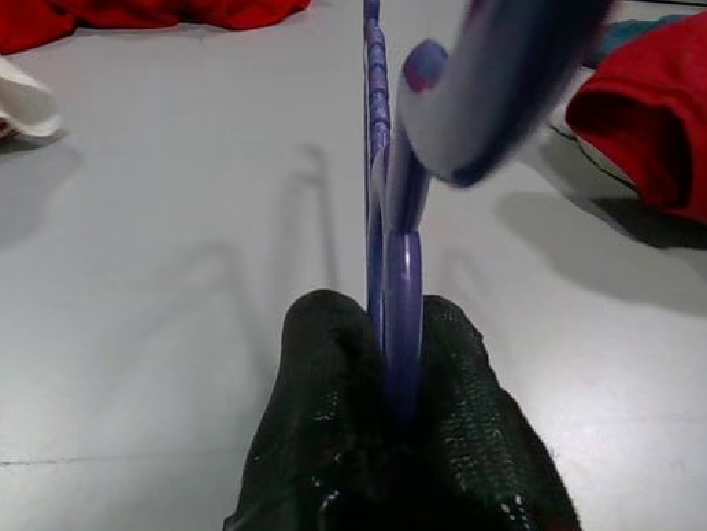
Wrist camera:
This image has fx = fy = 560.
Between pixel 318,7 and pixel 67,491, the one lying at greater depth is pixel 318,7.
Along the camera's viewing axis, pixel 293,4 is 21.3 inches out.
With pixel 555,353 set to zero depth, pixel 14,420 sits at -2.2 inches.
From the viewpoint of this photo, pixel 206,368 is 7.8 inches away.
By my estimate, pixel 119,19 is 17.9 inches from the camera.
